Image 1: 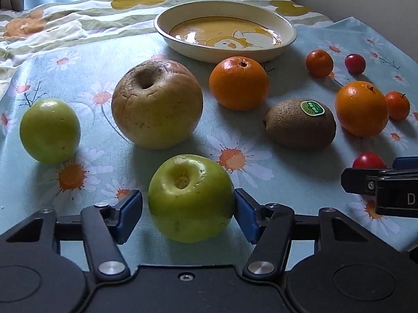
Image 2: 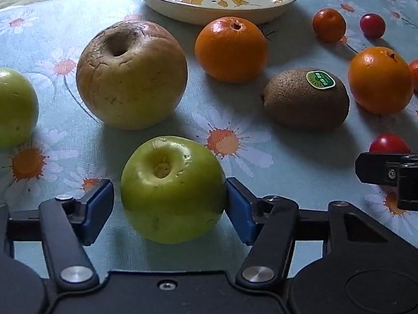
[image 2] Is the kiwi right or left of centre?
right

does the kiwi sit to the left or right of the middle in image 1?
right

